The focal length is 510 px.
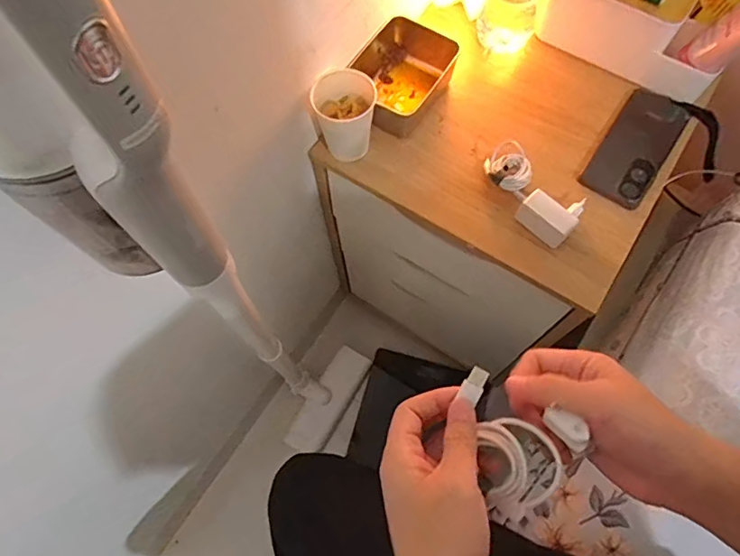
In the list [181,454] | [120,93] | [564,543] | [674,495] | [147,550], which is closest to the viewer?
[120,93]

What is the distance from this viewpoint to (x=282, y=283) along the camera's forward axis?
2.925 ft

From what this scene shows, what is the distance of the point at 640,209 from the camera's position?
606mm

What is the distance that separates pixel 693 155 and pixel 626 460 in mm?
557

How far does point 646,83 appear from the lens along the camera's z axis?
0.655m

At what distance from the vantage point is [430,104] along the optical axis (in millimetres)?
660

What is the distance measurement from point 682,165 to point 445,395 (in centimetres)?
59.8

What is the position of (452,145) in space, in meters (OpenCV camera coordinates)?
(0.106, -0.169, 0.654)

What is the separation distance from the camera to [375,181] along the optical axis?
62.6cm

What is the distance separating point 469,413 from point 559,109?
47.6 cm

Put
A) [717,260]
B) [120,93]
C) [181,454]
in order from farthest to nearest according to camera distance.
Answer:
1. [181,454]
2. [717,260]
3. [120,93]

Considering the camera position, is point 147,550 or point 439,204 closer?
point 439,204

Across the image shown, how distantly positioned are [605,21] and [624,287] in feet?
1.422

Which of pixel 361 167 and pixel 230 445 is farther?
pixel 230 445

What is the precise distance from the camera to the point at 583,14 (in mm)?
643

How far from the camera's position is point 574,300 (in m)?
0.572

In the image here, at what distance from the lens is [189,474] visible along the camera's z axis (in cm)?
100.6

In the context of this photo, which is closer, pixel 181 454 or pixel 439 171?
pixel 439 171

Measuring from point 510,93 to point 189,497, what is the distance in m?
0.913

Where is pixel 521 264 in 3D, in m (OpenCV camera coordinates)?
(0.175, -0.015, 0.590)

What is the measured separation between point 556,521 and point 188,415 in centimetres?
74.3

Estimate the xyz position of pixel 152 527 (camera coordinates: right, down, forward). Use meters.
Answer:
(-0.396, 0.455, 0.932)

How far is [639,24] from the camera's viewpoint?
608 mm
